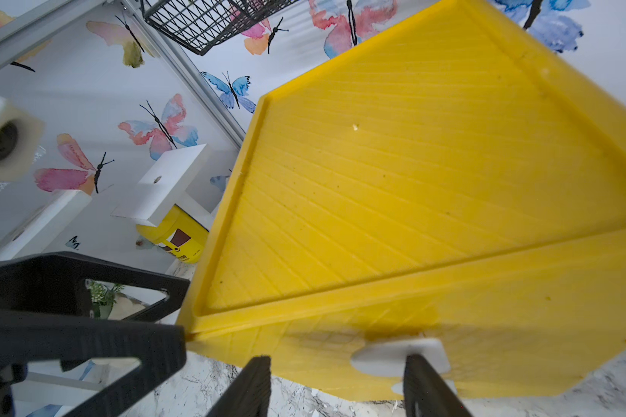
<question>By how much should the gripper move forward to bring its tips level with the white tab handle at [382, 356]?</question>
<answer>0.3 in</answer>
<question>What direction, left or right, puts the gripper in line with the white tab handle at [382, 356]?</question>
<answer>right</answer>
